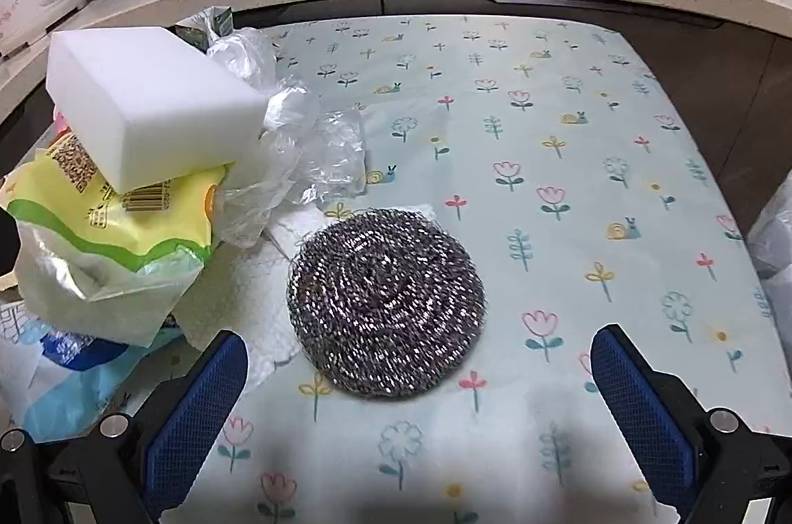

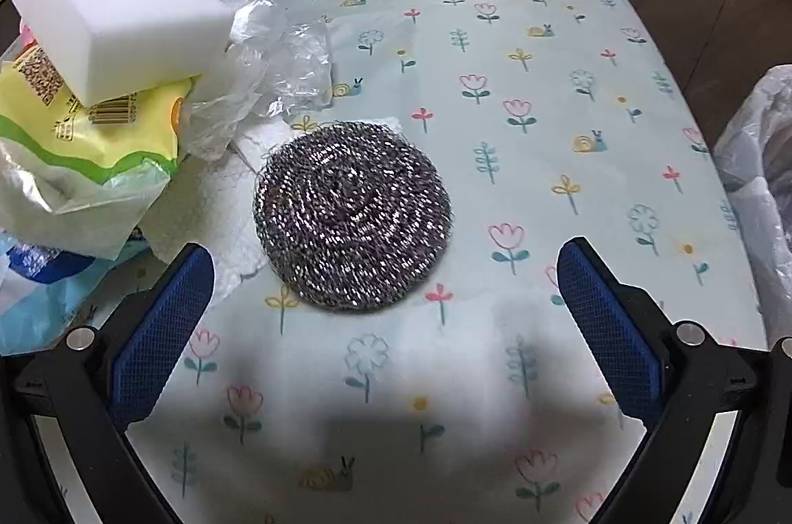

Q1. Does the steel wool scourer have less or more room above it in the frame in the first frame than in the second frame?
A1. more

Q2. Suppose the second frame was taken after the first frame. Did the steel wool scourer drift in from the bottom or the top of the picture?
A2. the bottom

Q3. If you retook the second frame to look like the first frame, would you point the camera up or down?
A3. up

